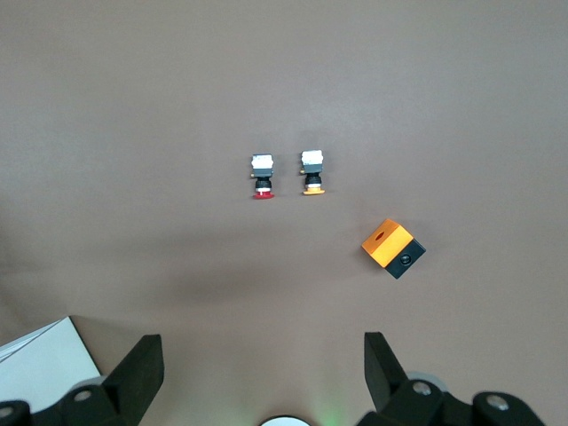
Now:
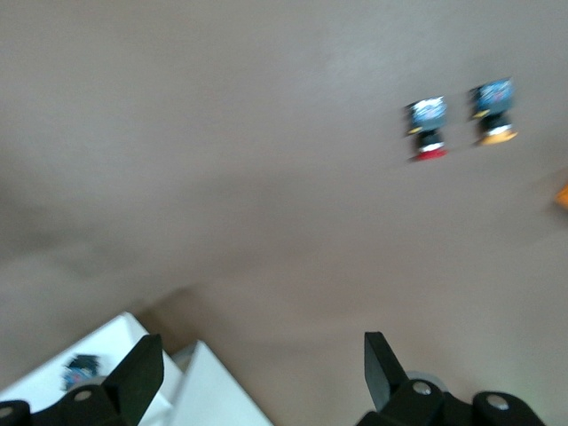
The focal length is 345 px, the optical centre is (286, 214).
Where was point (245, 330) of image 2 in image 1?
[107, 313]
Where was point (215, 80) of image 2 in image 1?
[113, 113]
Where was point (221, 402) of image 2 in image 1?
[66, 366]
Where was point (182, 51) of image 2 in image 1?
[92, 89]
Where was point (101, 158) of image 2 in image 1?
[16, 154]
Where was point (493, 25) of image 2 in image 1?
[317, 111]
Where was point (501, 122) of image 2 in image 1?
[317, 180]
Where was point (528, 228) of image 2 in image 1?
[340, 266]
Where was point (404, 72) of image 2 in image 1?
[251, 132]
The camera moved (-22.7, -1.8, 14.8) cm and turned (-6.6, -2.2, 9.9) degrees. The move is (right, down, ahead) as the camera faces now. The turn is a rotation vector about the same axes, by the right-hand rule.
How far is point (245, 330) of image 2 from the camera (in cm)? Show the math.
In image 1: (107, 313)
Lens distortion: small
With the camera's turn undone = (107, 313) rotated by (6.6, 2.2, -9.9) degrees = (144, 297)
Parallax in x = 144 - 245 = -101 px
Pixels from centre = 144 - 286 = -142 px
Depth = (focal length × move right - pixels from centre × move ahead) / parallax = (345 × (-22.7) - (-142) × 14.8) / (-101) = (-7831.5 - (-2101.6)) / (-101) = -5729.9 / (-101) = 56.7 cm
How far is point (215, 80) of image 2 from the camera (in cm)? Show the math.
In image 1: (113, 113)
Lens distortion: small
With the camera's turn undone = (113, 113) rotated by (6.6, 2.2, -9.9) degrees = (105, 102)
Parallax in x = 105 - 215 = -110 px
Pixels from centre = 105 - 286 = -181 px
Depth = (focal length × move right - pixels from centre × move ahead) / parallax = (345 × (-22.7) - (-181) × 14.8) / (-110) = (-7831.5 - (-2678.8)) / (-110) = -5152.7 / (-110) = 46.8 cm
